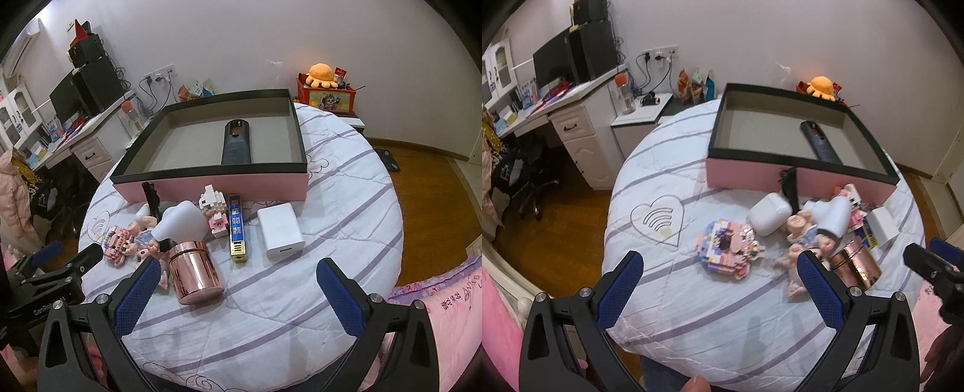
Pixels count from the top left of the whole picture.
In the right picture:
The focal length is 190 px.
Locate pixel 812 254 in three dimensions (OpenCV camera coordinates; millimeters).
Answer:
(56, 34, 97)

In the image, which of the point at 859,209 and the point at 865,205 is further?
the point at 865,205

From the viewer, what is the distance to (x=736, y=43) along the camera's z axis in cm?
82.1

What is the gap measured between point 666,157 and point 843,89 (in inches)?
54.04

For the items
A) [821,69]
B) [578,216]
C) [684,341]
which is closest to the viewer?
[684,341]

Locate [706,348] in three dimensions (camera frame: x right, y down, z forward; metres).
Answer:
(-0.011, 0.130, 0.122)

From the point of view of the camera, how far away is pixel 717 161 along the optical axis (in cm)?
20.1

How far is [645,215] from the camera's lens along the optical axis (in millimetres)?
204

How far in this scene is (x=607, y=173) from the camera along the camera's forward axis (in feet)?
3.366

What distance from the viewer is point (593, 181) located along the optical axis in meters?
1.081

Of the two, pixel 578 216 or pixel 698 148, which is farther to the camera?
pixel 578 216

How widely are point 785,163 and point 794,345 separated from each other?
0.185 metres

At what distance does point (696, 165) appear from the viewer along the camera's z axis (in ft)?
0.840

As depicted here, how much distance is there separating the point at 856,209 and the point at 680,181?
8.86 inches

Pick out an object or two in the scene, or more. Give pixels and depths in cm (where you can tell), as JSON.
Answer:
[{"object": "dark monitor", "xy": [546, 68]}, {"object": "white desk", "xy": [572, 121], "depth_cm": 68.3}]

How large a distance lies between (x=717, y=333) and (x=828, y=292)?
4.35 inches

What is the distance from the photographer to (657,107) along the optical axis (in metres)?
0.972

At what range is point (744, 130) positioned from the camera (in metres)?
0.306
